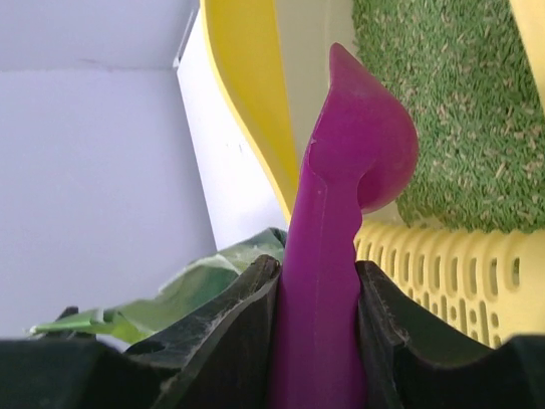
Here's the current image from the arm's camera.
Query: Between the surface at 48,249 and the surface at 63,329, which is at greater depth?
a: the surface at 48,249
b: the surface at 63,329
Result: a
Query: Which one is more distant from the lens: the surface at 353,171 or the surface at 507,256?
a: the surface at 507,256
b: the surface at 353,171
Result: a
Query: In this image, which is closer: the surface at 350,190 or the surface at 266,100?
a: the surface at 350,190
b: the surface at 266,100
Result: a
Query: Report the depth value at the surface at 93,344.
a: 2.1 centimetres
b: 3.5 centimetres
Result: b
